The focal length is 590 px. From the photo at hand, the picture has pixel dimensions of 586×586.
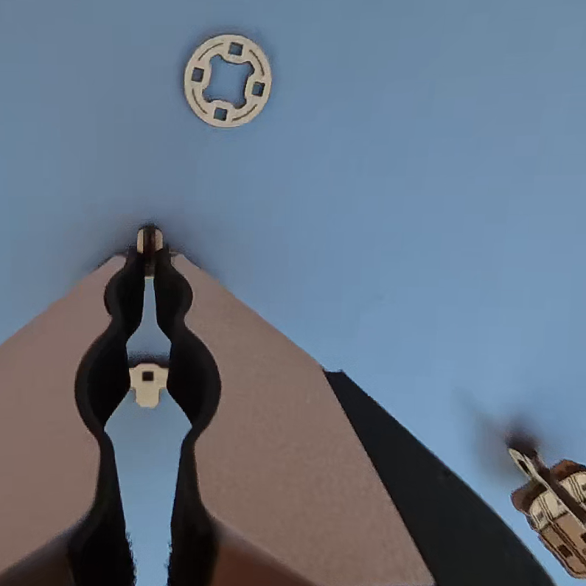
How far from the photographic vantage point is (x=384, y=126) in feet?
0.547

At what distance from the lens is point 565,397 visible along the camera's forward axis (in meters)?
0.203

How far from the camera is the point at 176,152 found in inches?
6.09

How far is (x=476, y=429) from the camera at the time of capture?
0.653 feet

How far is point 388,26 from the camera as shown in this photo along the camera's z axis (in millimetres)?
160

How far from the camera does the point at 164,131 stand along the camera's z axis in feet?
0.500

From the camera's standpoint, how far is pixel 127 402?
0.169m
